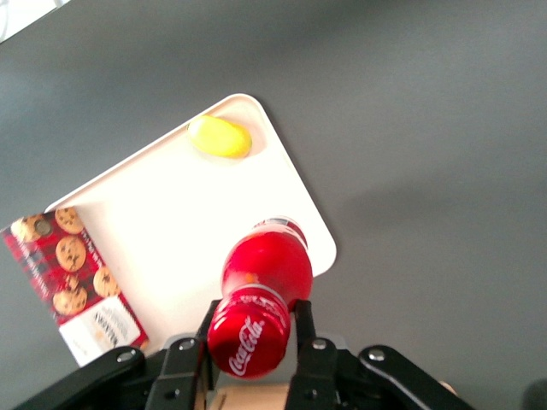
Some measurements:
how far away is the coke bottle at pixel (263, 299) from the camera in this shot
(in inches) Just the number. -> 4.5
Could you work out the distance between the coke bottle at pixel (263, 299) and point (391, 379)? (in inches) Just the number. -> 1.8
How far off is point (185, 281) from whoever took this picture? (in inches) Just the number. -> 18.7
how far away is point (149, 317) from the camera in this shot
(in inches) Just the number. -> 19.2
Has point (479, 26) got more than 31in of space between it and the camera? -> No.
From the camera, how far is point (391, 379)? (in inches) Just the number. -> 3.5
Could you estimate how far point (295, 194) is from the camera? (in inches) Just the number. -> 17.3
